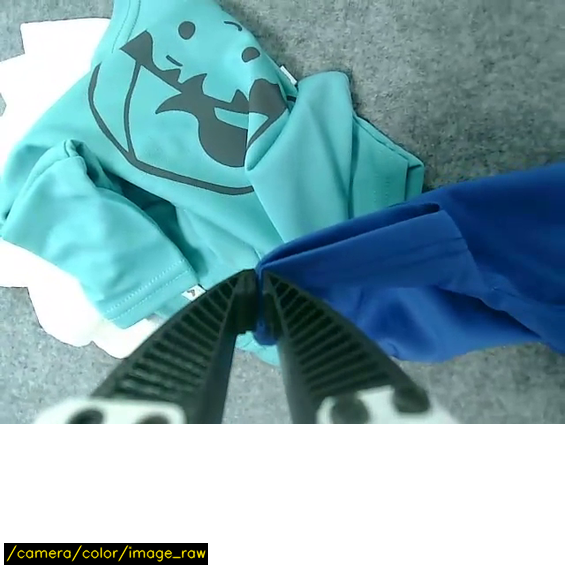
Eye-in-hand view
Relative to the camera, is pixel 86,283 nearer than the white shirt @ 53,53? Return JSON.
{"result": true}

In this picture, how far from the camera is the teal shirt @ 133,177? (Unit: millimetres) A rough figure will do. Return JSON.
{"result_mm": 198}

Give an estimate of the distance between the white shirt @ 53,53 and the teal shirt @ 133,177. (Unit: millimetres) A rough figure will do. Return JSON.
{"result_mm": 125}

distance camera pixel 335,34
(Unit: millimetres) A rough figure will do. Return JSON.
{"result_mm": 231}

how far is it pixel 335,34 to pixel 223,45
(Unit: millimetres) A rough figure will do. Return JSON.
{"result_mm": 66}

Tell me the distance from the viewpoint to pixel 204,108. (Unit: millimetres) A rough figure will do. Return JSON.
{"result_mm": 212}

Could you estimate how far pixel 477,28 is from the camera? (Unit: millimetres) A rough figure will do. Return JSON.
{"result_mm": 215}

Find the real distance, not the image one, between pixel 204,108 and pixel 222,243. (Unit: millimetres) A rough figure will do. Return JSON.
{"result_mm": 73}

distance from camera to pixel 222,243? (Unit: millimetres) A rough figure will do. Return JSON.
{"result_mm": 216}

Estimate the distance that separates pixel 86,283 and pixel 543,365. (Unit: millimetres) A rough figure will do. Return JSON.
{"result_mm": 249}

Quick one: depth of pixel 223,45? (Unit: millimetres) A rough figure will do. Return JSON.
{"result_mm": 213}

